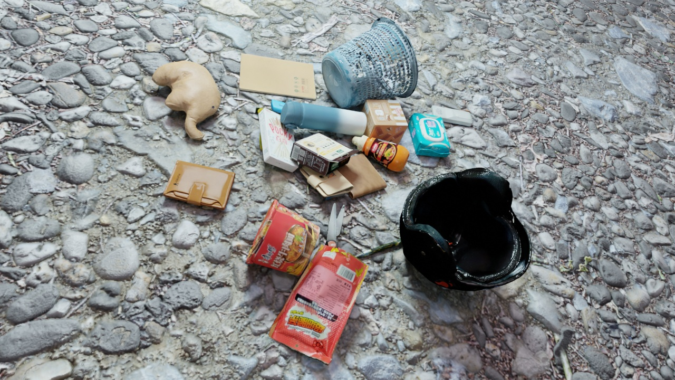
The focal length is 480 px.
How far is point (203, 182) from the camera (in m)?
1.036
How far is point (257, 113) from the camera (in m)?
1.186
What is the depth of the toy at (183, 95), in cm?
117.0
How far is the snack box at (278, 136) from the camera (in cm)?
116.5
